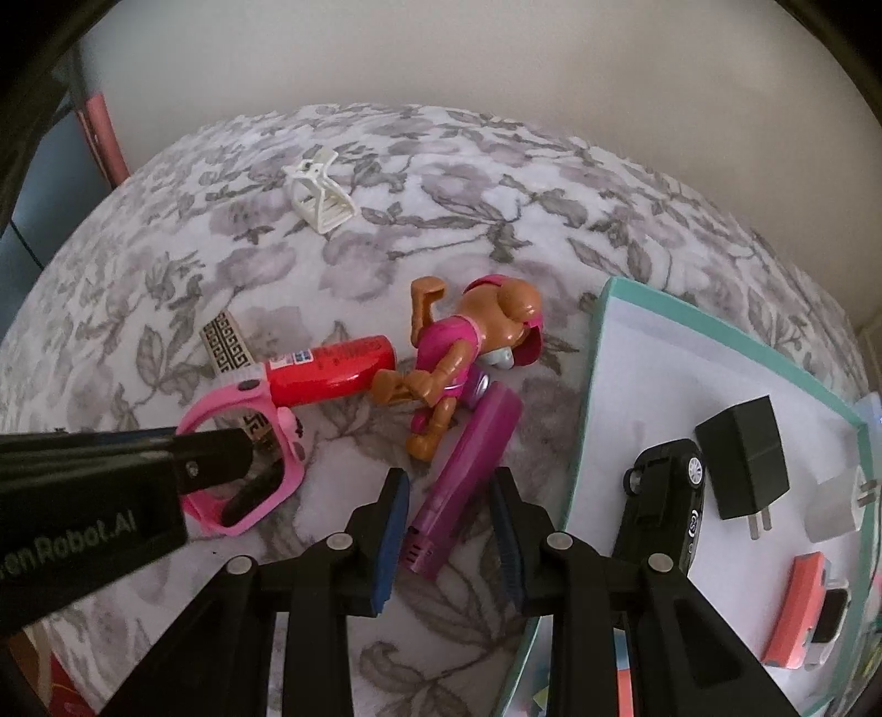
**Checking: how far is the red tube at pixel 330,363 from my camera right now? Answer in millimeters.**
121

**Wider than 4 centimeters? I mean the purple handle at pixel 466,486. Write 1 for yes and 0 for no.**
0

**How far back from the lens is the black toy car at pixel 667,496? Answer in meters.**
0.098

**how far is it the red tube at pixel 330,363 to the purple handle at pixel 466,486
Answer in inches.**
2.6

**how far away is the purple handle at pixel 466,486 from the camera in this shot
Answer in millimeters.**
117

